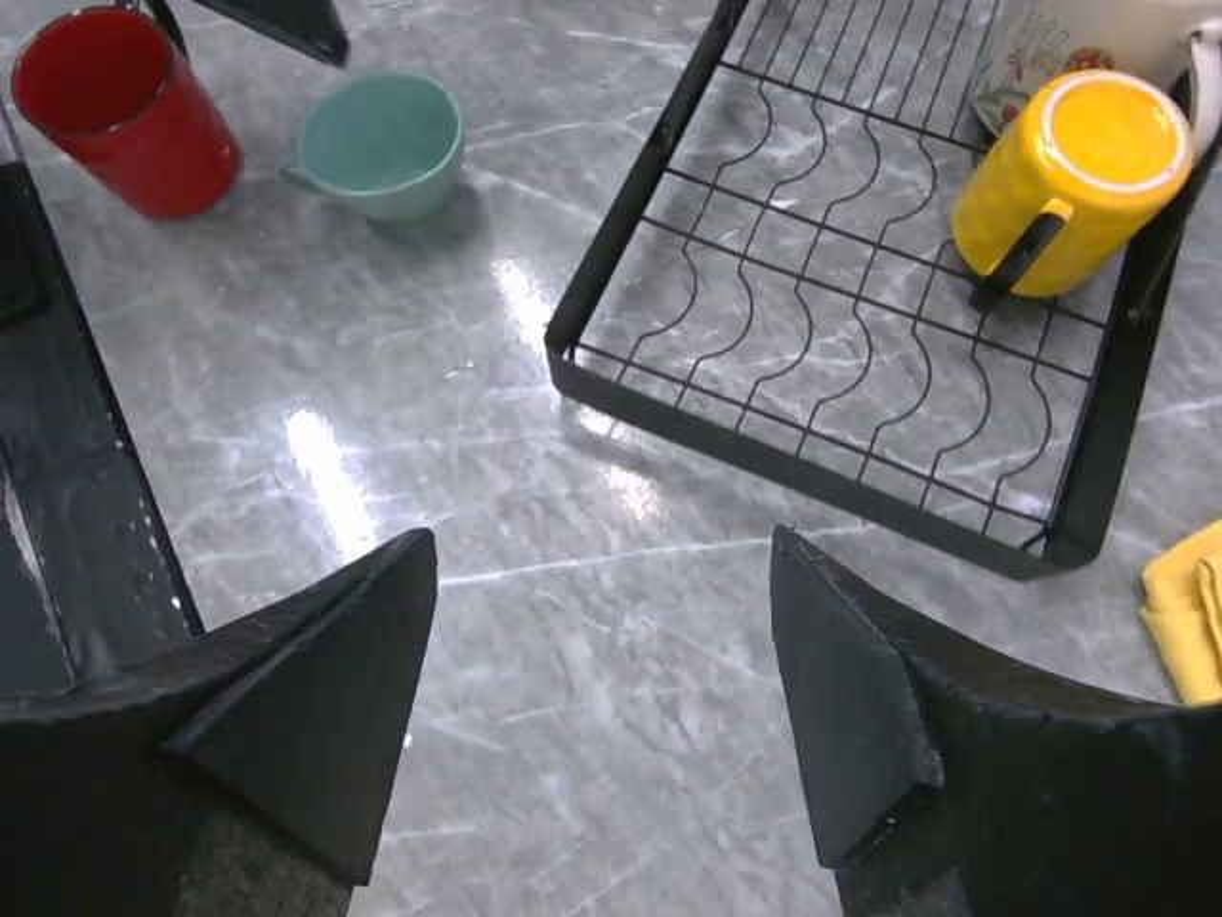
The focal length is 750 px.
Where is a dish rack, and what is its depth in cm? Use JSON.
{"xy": [766, 310], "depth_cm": 45.4}
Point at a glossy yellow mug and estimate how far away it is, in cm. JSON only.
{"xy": [1096, 151], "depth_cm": 35.7}
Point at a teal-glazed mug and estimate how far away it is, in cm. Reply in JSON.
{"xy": [379, 144], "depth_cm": 46.7}
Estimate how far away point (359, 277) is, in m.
0.466
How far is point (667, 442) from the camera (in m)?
0.432
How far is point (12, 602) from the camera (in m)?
0.407
